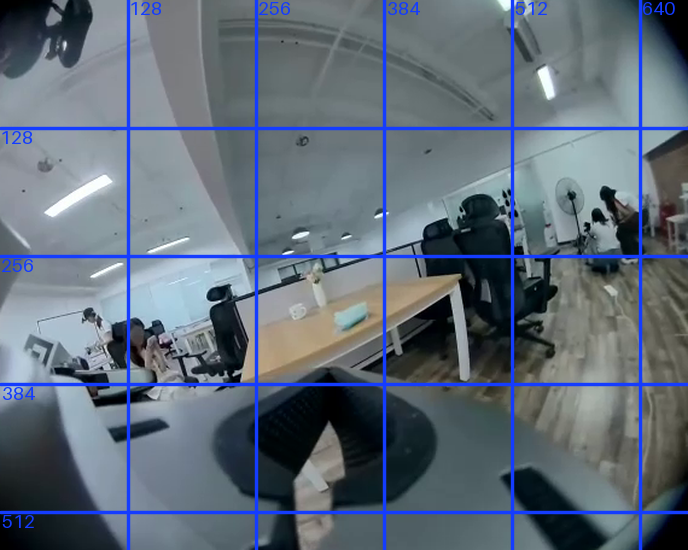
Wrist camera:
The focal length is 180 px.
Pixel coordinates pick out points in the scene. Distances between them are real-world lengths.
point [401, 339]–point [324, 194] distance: 4.68m.
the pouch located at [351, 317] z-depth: 0.74m.
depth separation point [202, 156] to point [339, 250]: 6.94m.
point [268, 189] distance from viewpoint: 3.99m.
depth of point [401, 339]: 1.77m.
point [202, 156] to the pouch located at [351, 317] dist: 1.61m.
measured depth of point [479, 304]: 1.18m.
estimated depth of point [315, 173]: 4.01m.
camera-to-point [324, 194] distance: 5.13m.
